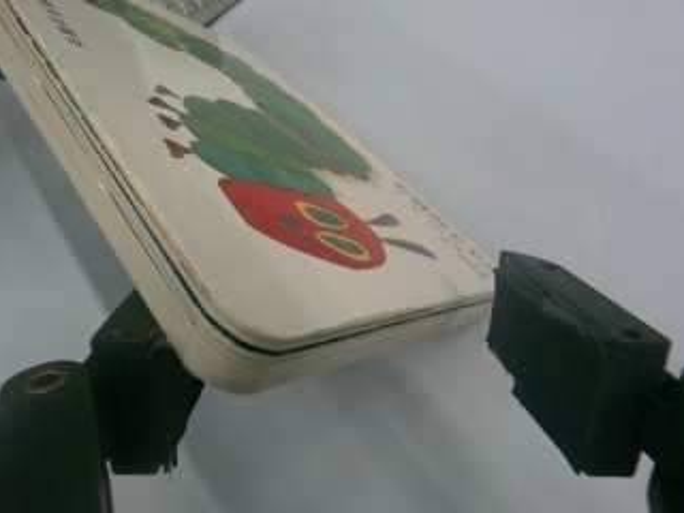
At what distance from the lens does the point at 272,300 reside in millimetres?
68

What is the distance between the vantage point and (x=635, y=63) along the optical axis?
0.714ft

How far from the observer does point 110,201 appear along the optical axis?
0.237 ft

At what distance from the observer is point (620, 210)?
181 millimetres

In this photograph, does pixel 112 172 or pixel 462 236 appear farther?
pixel 462 236

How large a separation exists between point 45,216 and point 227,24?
14.7 cm

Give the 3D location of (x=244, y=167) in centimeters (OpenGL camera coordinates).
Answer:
(-2.1, 1.9, -9.7)

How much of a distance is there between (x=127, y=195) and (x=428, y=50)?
204 mm

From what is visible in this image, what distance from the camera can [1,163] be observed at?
226 mm

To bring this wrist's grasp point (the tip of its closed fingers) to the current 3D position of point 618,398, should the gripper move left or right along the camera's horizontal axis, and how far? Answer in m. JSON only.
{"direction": "right", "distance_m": 0.038}

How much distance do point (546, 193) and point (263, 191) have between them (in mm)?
135

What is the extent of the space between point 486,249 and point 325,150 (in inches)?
2.77

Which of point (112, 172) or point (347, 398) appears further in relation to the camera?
point (347, 398)

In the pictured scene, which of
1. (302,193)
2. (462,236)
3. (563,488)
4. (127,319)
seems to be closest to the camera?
(127,319)

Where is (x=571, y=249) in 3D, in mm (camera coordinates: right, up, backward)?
(84, 3, -175)

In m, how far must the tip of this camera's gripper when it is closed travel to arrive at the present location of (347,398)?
0.060

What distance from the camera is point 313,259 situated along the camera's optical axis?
83mm

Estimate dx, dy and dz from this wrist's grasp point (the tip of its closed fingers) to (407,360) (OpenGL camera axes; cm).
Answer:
(2.1, -2.9, -4.8)

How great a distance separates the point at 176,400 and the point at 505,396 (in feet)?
0.374

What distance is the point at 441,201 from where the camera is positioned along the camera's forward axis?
0.625 ft

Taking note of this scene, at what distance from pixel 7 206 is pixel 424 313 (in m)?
0.214

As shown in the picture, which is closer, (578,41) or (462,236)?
(462,236)

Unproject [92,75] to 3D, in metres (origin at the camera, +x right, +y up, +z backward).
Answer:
(-0.050, 0.036, -0.090)

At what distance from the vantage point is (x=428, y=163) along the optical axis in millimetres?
200

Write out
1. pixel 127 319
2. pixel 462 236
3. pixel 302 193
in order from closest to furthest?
1. pixel 127 319
2. pixel 302 193
3. pixel 462 236

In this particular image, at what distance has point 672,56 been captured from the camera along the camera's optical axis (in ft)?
0.713

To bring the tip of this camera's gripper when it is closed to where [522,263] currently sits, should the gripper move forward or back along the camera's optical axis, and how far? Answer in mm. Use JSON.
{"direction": "back", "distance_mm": 21}
